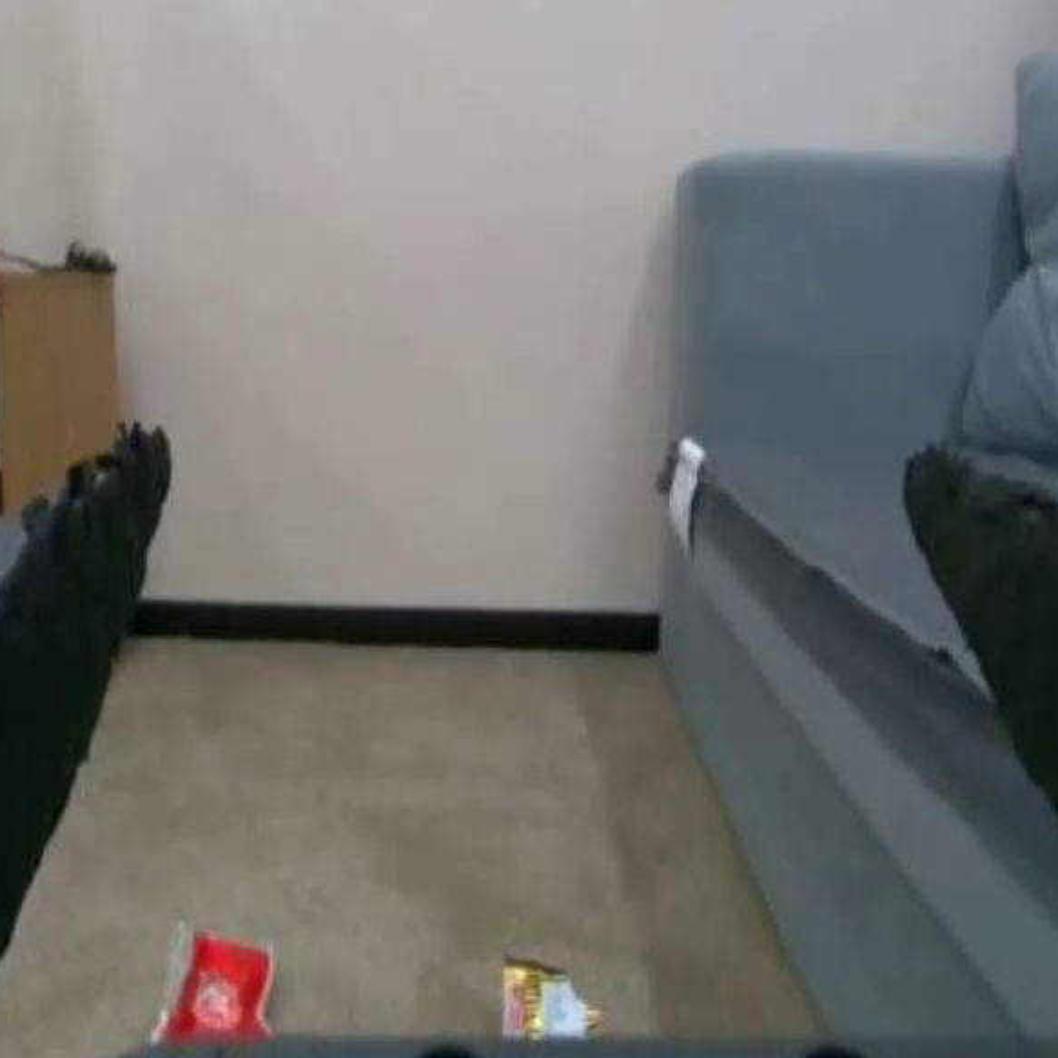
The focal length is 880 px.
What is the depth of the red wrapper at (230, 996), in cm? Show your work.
True size ~ 7.9 cm
Edges: (168, 983), (265, 1004)
Size in pixels = sqrt((265 - 168)**2 + (1004 - 983)**2) = 99 px
Depth = focal length * true size / size in pixels = 880 * 7.9 / 99 = 70.2 cm
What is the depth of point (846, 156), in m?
1.20
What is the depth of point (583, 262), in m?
1.35
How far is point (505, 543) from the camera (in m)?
1.40
